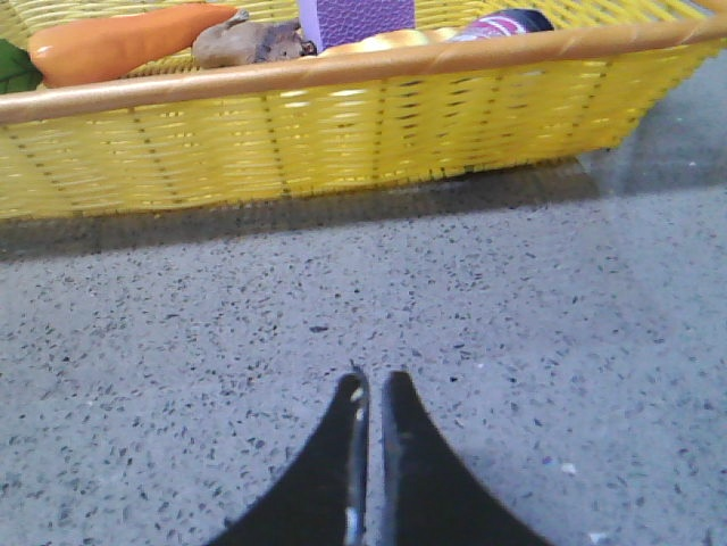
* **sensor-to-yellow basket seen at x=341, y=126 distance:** 210 millimeters
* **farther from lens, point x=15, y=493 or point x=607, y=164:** point x=607, y=164
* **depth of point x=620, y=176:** 259 millimeters
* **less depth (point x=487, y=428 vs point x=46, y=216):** point x=487, y=428
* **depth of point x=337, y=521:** 66 millimeters
